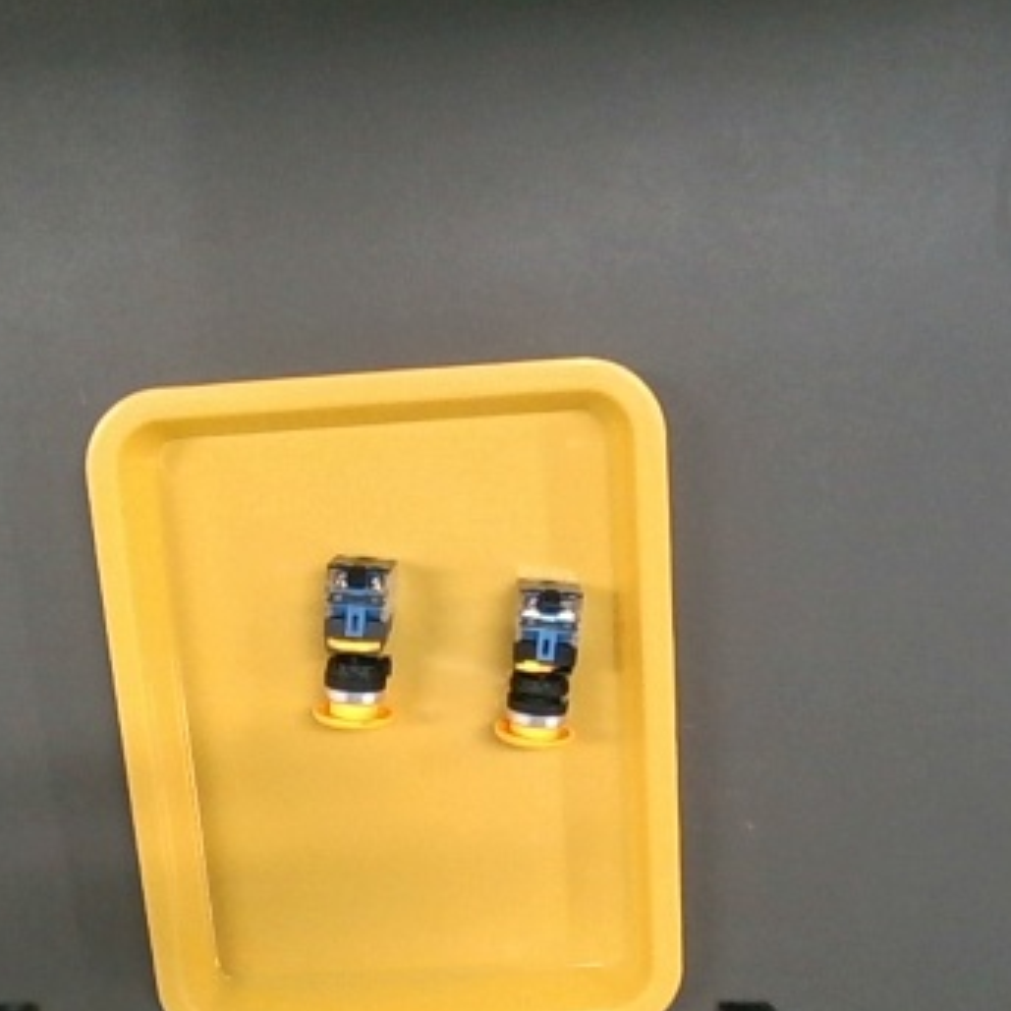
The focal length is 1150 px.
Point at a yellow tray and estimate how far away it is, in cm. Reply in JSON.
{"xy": [414, 879], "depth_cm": 59.2}
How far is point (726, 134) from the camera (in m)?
0.510
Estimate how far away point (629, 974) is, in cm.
58.7
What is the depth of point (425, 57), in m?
0.510
